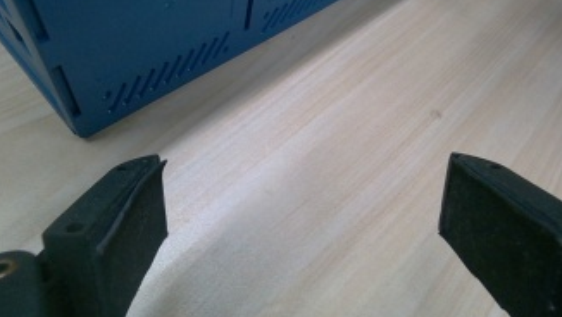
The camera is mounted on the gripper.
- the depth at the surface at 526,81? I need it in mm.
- I'd say 222 mm.
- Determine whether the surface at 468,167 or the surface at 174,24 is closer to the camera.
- The surface at 468,167, I think.
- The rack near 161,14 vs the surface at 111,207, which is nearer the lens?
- The surface at 111,207 is the nearer one.
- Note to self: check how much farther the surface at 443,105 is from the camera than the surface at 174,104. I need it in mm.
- By about 35 mm.
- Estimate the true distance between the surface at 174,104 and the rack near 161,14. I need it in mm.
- Just about 44 mm.
